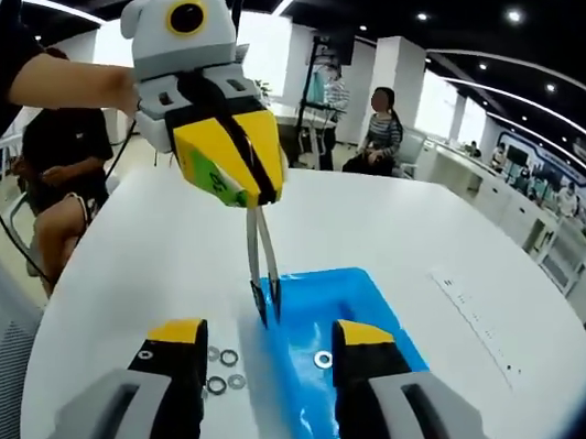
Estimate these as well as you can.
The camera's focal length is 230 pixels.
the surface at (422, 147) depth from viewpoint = 2.239 metres.
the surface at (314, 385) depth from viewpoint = 0.172 metres.
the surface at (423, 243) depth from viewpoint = 0.428 metres.
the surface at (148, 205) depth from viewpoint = 0.375 metres.
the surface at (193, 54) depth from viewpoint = 0.119 metres.
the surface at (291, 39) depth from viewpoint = 3.351 metres.
